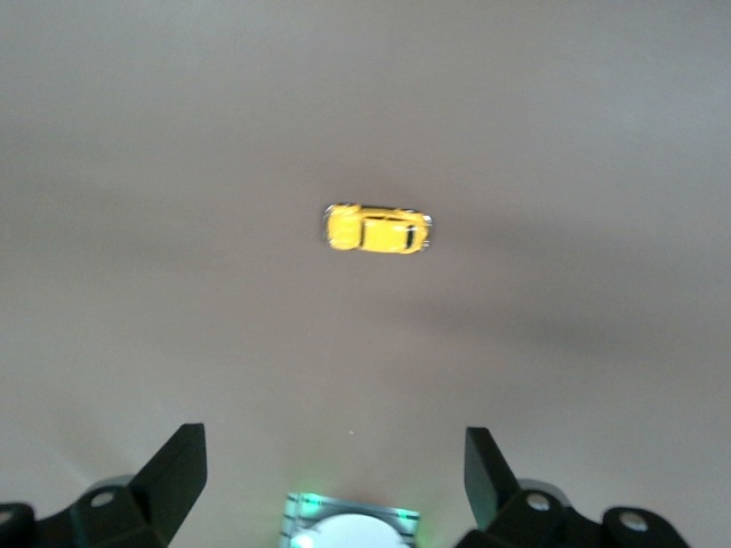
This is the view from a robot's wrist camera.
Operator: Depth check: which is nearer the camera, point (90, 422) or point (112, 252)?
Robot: point (112, 252)
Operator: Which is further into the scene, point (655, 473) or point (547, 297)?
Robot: point (655, 473)
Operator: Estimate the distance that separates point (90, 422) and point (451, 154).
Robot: 581 millimeters
